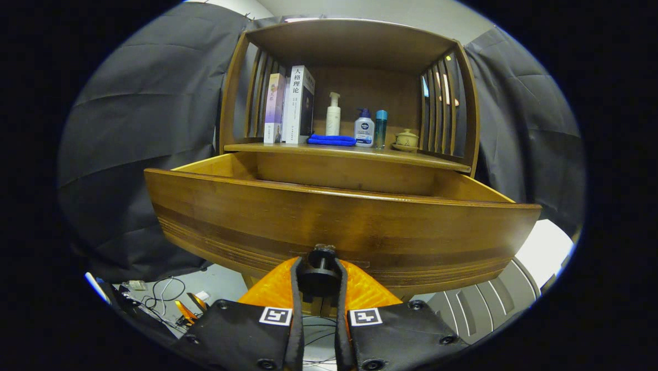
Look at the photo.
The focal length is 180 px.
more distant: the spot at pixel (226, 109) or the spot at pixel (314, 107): The spot at pixel (314, 107).
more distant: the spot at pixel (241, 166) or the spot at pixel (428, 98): The spot at pixel (428, 98).
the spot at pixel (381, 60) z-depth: 18.6in.
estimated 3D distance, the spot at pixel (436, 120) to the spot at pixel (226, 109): 22.3in.
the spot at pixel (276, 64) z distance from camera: 19.1in.
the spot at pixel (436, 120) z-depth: 17.6in.
